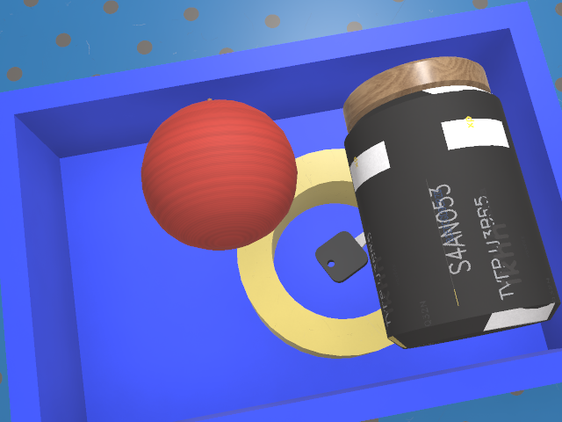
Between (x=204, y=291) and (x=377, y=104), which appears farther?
(x=204, y=291)

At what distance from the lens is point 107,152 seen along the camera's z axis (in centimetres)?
42.1

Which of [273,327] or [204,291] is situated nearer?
[273,327]

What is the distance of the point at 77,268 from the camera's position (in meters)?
0.403

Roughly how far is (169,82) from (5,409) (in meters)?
0.213

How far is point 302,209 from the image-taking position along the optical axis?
1.320 feet

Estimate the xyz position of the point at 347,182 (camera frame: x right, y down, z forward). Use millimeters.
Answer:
(37, -16, 366)

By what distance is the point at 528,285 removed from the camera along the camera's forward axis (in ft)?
0.891

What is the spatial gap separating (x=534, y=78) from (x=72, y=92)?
24.8 centimetres

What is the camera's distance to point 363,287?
1.304 feet

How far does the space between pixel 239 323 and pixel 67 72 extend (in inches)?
8.02

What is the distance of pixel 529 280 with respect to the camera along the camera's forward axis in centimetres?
27.3

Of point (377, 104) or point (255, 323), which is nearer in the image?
point (377, 104)

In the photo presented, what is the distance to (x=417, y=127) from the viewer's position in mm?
289

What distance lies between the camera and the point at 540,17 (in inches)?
17.50

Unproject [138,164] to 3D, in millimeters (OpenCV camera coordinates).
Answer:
(-91, -29, 419)

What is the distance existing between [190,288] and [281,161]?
0.422ft

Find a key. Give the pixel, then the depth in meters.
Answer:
(342, 256), 0.353 meters
